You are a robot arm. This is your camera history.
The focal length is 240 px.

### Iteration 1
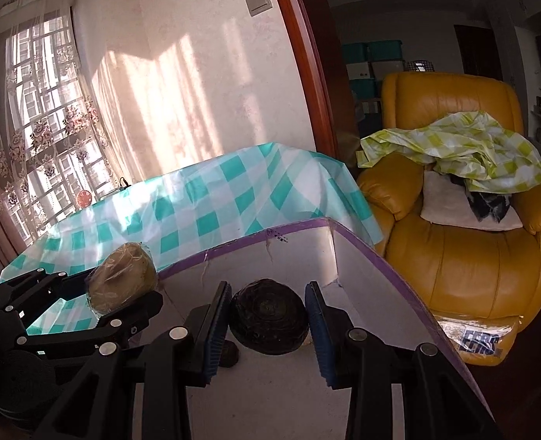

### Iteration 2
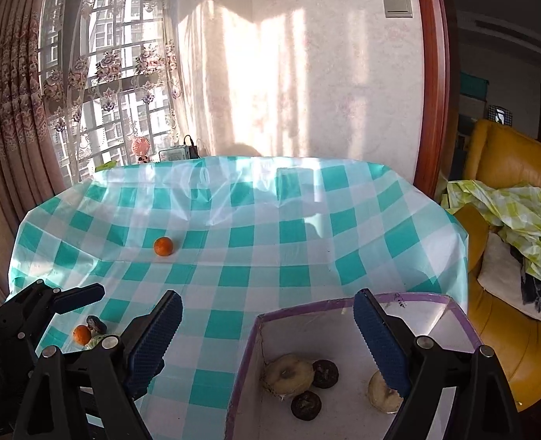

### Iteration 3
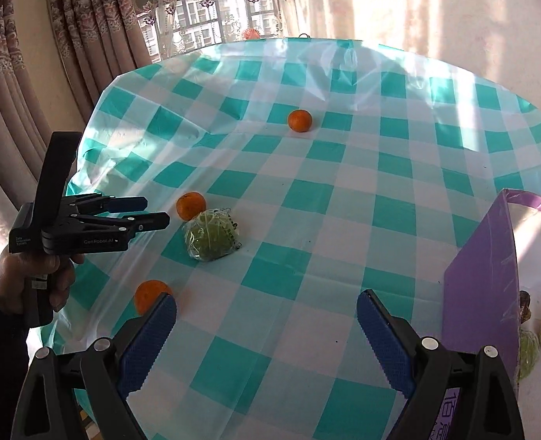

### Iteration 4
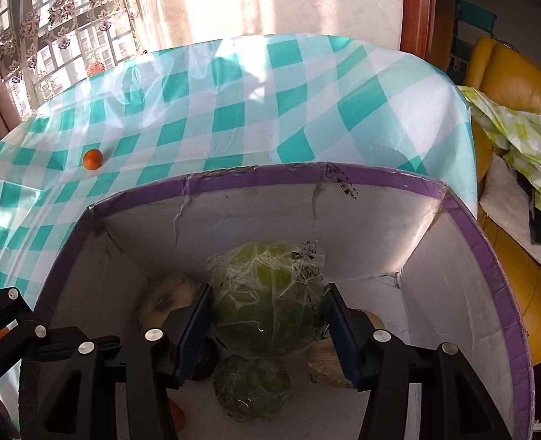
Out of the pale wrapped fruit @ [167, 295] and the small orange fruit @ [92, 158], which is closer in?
pale wrapped fruit
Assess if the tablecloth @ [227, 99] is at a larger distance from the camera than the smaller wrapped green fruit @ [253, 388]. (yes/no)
Yes
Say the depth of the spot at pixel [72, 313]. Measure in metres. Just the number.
0.104
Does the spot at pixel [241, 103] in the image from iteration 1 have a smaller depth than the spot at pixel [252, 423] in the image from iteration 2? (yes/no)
No
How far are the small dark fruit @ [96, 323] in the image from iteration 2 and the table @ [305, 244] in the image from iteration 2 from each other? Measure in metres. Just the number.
0.429
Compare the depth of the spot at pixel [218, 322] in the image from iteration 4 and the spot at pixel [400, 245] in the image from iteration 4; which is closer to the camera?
spot at pixel [218, 322] in the image from iteration 4
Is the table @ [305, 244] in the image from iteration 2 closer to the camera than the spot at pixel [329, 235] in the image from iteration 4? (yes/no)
No
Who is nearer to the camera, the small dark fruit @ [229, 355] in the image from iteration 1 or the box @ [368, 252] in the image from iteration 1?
box
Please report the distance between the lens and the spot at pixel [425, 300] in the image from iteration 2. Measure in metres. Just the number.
0.233
